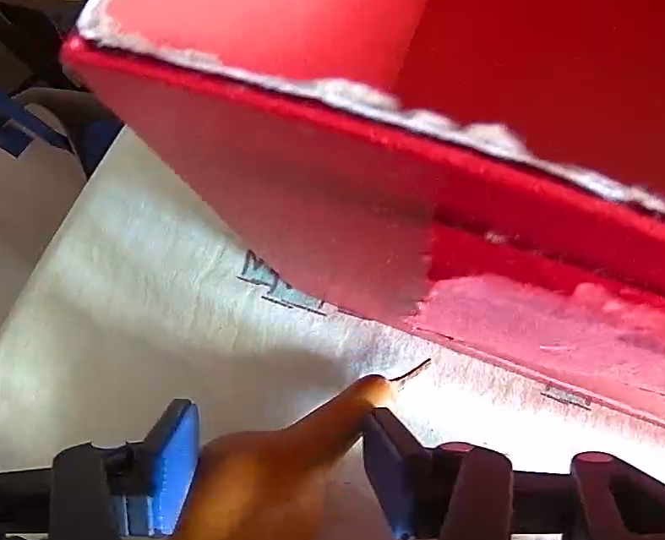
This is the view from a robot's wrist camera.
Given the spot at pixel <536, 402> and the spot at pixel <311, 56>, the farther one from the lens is the spot at pixel <536, 402>.
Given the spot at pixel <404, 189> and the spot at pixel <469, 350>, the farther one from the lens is the spot at pixel <469, 350>.
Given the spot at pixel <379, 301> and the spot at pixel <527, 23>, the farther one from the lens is the spot at pixel <527, 23>.
